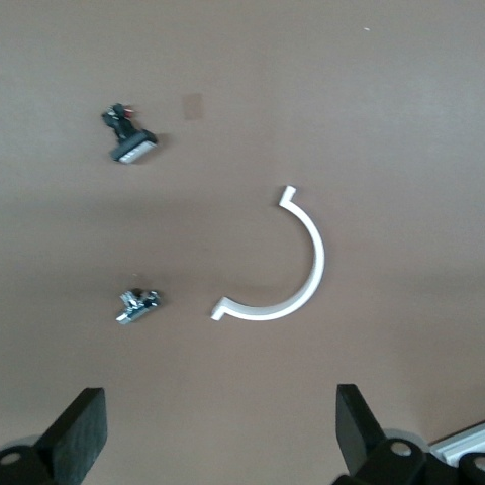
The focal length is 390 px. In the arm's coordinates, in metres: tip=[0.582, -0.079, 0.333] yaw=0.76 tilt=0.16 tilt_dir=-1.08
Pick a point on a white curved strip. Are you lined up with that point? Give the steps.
White curved strip: at (227, 307)
Where the gripper would land: (250, 230)
Offset right in the image: about -0.031 m
Offset up in the image: about -0.098 m
Image right, in the arm's axes = (cos(yaw), sin(yaw)) = (cos(0.76), sin(0.76)) = (0.725, 0.689)
Image up, in the arm's axes = (-sin(yaw), cos(yaw)) = (-0.689, 0.725)
Move = offset right * image right + offset up * image up = -0.031 * (0.725, 0.689) + (-0.098) * (-0.689, 0.725) = (0.045, -0.092) m
Goal = tip + move = (0.582, -0.079) + (0.045, -0.092) = (0.627, -0.171) m
Length of the move = sqrt(0.045^2 + (-0.092)^2) = 0.102 m
Lined up (within 0.02 m)? 0.102 >= 0.02, so no
